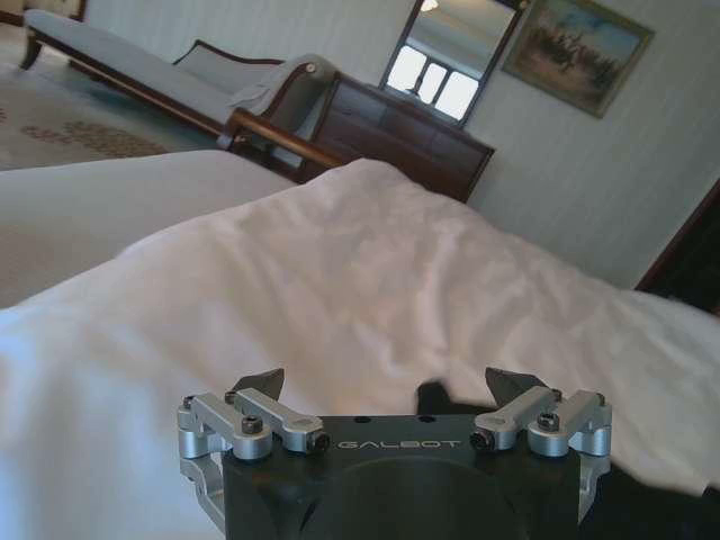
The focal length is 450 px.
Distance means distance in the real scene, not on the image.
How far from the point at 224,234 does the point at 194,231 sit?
2.6cm

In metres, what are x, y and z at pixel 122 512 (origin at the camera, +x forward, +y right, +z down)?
(0.183, -0.100, 0.098)

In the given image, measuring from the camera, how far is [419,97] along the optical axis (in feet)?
10.506

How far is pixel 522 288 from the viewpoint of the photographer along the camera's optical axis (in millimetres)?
819

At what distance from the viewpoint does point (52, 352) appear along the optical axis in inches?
8.07

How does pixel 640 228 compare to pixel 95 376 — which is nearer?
pixel 95 376

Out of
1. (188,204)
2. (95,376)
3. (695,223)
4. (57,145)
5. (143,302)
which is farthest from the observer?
(695,223)

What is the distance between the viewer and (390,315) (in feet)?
1.601

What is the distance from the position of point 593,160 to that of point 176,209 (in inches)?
123.36

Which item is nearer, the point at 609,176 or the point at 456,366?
the point at 456,366

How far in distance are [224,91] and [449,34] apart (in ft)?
5.375

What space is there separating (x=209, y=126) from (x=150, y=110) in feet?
2.799

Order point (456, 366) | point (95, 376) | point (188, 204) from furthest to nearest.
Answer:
1. point (188, 204)
2. point (456, 366)
3. point (95, 376)

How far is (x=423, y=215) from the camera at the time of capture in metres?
1.114

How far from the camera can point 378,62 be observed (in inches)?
124.96

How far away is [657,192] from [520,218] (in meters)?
0.963

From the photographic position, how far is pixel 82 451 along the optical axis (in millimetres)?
185

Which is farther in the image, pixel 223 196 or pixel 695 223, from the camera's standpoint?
pixel 695 223

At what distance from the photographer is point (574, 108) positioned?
122.01 inches

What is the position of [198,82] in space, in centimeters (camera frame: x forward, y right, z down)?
(303.2, -112.9, -133.0)

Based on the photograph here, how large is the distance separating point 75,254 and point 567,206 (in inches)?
131.50

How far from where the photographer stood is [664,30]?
9.479 ft

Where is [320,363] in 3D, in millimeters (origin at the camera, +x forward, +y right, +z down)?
(339, -33, 67)
